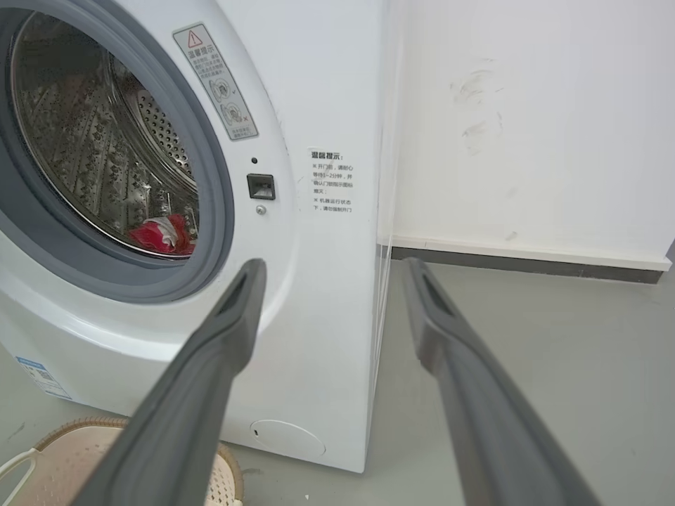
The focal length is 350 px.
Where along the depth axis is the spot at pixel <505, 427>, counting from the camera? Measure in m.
0.062 metres or so.
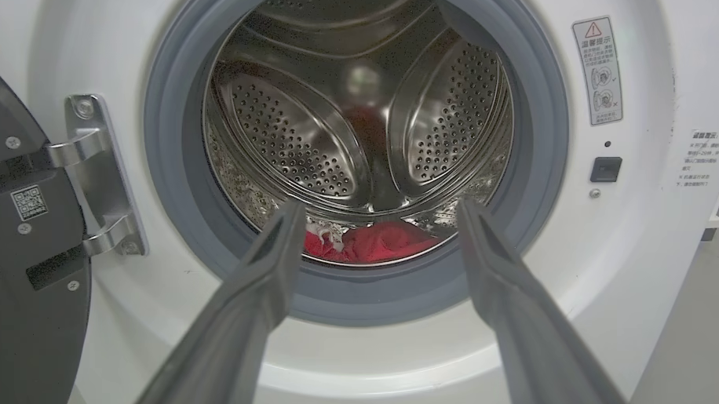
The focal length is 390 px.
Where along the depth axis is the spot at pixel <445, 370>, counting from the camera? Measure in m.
0.410 metres or so.
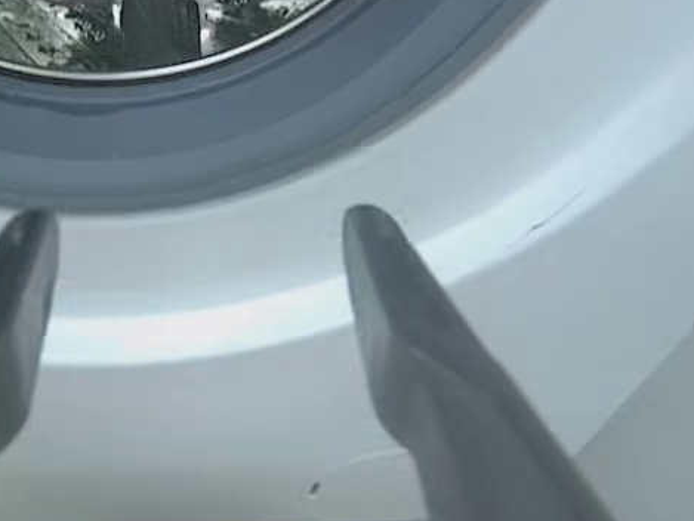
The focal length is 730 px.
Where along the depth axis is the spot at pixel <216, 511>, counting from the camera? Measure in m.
0.466 metres or so.
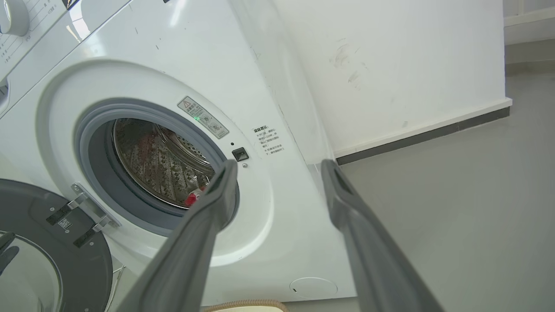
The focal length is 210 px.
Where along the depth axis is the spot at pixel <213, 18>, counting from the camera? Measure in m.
0.241 metres or so.
